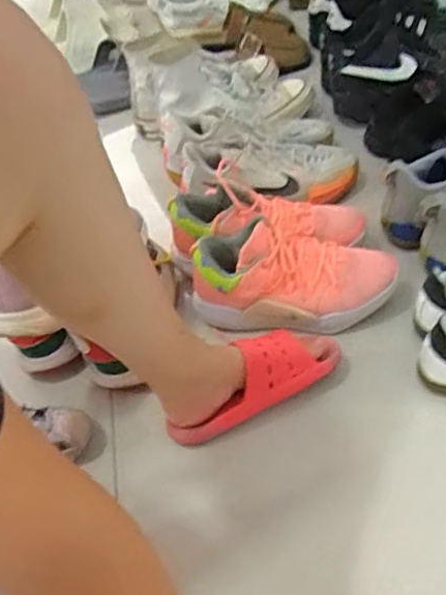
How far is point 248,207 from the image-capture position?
0.903 metres

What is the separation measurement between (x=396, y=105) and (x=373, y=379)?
24.40 inches

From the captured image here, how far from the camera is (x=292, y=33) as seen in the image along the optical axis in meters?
1.565

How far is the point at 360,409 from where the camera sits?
76.9 cm

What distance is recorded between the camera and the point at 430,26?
4.507 ft

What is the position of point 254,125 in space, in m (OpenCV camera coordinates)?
(0.072, -0.288, 1.134)

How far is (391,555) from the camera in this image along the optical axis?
23.79 inches

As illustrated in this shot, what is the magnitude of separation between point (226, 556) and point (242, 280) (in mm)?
381

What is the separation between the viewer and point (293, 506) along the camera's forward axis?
686mm

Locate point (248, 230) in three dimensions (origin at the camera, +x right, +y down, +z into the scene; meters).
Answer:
(0.048, -0.086, 0.882)

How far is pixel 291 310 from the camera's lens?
2.755 feet

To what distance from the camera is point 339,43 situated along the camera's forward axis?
1.315m

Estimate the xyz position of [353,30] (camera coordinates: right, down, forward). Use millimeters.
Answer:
(310, -566, 1415)

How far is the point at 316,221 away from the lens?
3.070 ft
